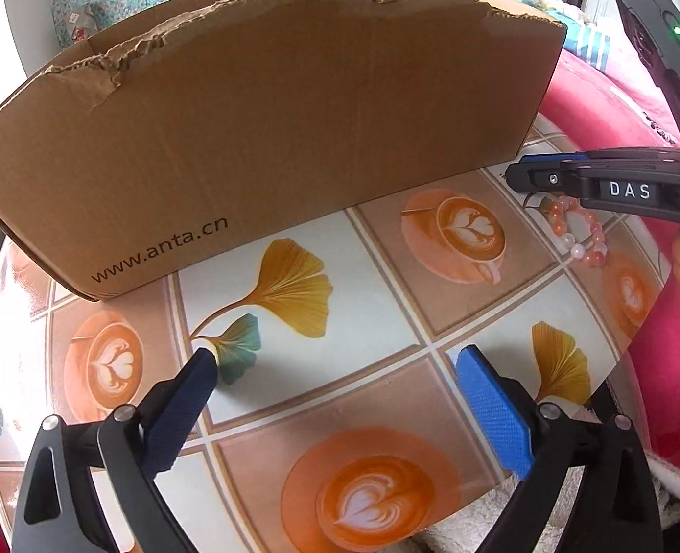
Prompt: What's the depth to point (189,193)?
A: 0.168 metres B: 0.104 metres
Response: B: 0.104 metres

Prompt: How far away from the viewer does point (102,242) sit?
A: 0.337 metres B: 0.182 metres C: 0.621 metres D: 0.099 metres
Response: D: 0.099 metres

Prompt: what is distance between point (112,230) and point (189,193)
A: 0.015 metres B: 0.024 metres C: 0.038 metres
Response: C: 0.038 metres

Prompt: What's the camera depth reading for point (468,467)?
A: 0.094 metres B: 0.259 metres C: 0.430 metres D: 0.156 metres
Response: A: 0.094 metres

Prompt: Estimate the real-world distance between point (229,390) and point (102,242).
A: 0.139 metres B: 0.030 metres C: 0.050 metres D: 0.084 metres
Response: D: 0.084 metres

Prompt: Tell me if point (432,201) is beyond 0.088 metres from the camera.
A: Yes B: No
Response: A: Yes

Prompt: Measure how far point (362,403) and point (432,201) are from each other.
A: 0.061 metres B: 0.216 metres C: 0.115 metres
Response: C: 0.115 metres

